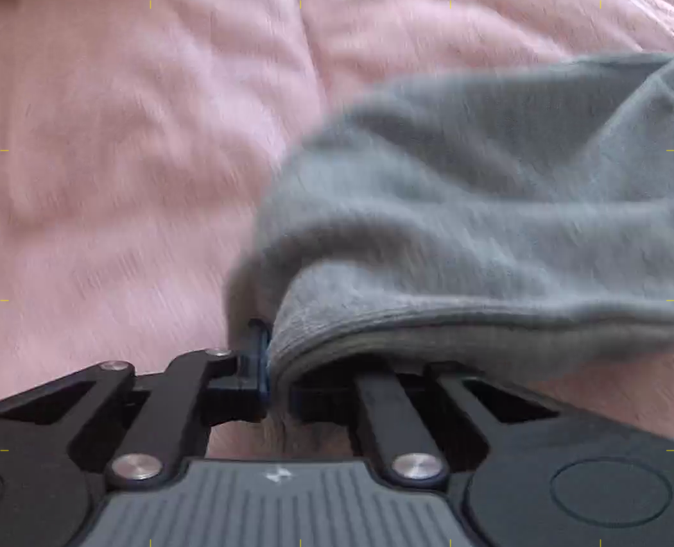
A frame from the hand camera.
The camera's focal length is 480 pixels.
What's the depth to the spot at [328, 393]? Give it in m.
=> 0.100
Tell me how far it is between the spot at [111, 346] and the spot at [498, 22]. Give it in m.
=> 0.307
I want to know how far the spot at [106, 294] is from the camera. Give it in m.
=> 0.215
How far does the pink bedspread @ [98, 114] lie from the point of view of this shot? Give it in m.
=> 0.270
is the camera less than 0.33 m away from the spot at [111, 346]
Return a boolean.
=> True
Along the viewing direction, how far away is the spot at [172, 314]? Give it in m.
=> 0.207
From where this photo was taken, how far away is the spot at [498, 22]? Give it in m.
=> 0.283
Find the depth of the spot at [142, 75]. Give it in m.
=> 0.279
